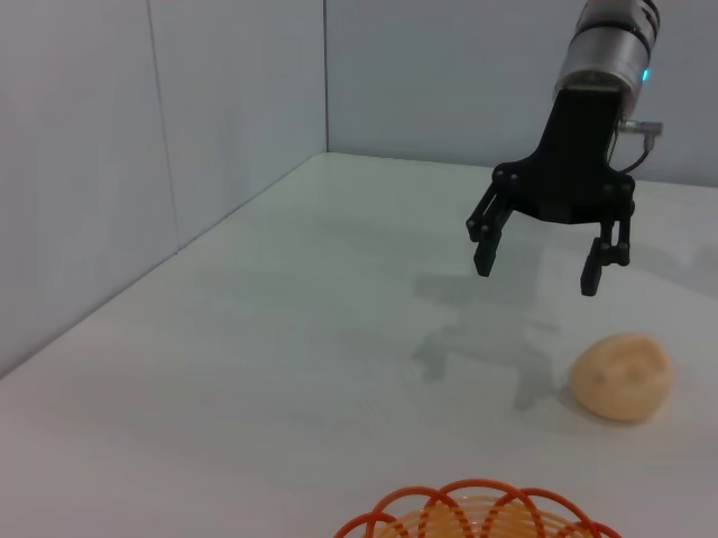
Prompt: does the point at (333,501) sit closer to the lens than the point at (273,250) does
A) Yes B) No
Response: A

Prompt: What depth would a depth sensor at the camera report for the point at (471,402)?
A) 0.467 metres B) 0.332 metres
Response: A

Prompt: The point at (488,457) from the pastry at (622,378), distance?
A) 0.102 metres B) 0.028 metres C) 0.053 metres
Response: A

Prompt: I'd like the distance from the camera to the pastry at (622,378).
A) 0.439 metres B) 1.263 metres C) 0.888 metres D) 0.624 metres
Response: A

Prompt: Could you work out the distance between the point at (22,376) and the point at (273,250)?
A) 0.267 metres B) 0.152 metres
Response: A

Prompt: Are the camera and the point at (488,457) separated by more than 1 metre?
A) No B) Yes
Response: A

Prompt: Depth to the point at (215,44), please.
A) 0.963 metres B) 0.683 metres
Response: B

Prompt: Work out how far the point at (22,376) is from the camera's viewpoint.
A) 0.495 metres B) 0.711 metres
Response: A

